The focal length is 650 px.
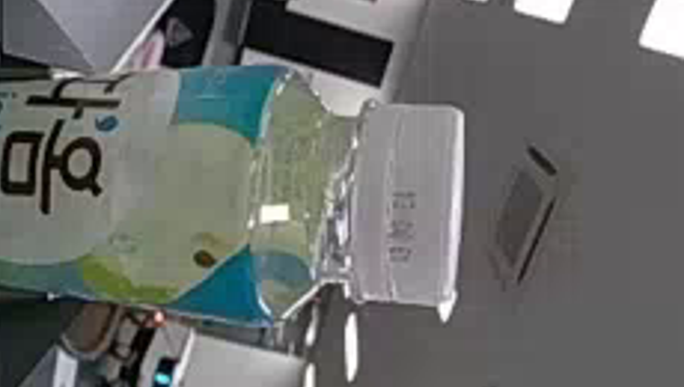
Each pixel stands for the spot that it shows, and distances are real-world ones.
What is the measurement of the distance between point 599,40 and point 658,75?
34.13 inches

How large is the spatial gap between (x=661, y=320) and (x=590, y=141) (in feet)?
4.286

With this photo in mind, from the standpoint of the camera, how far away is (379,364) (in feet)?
22.599

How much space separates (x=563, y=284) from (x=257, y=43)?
8.556 meters

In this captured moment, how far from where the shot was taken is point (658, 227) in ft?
8.903

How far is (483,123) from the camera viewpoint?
568.8 cm

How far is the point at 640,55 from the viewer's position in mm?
3261

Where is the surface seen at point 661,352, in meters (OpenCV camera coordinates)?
(1.260, 0.628, 2.506)

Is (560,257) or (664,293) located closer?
(664,293)

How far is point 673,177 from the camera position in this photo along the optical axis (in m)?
2.711

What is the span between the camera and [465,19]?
7606 millimetres

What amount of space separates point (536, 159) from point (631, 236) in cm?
138.3

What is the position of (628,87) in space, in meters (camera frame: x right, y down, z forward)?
(1.497, -0.553, 3.304)

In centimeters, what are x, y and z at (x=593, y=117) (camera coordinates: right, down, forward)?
(142.2, -43.1, 359.7)

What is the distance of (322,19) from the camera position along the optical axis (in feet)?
35.687

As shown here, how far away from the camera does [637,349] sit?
2.644 meters

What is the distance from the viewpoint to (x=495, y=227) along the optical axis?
4.641 meters

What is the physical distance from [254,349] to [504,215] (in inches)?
312.42

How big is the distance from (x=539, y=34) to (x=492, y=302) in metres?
2.099
